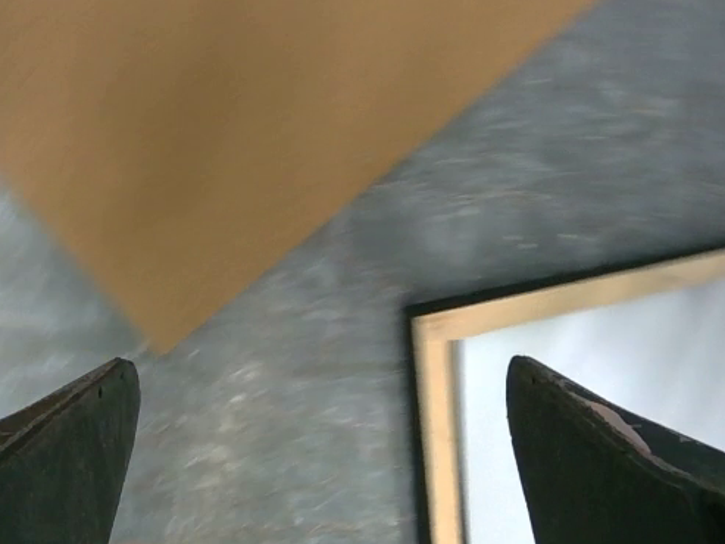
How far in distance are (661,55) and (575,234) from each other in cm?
10.5

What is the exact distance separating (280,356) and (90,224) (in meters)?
0.101

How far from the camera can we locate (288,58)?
266mm

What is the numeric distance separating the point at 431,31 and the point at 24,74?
0.560ft

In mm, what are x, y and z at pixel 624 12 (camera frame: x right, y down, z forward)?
(133, -132, 335)

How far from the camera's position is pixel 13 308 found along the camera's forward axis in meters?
0.241

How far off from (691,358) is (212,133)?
1.043 feet

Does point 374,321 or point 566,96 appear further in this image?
point 566,96

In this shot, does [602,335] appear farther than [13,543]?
Yes

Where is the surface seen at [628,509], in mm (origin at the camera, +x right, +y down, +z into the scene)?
(37, 33, 90)

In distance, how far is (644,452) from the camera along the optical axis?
0.091 m

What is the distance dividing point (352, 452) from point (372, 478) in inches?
0.80

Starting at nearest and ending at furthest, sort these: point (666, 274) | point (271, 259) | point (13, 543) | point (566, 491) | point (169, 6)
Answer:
point (13, 543), point (566, 491), point (169, 6), point (271, 259), point (666, 274)

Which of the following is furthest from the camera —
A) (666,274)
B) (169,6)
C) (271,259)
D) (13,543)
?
(666,274)

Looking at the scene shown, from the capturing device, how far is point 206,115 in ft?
0.842

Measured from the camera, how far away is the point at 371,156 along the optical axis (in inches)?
11.37

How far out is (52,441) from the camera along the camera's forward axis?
0.099m

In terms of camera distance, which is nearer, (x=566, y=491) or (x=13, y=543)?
(x=13, y=543)

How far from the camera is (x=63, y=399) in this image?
0.369 ft

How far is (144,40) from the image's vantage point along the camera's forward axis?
0.796 ft

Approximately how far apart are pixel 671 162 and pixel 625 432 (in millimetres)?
308

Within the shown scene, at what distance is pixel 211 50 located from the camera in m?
0.253

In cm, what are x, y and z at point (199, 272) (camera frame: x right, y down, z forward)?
(-7.0, 0.0, 26.6)
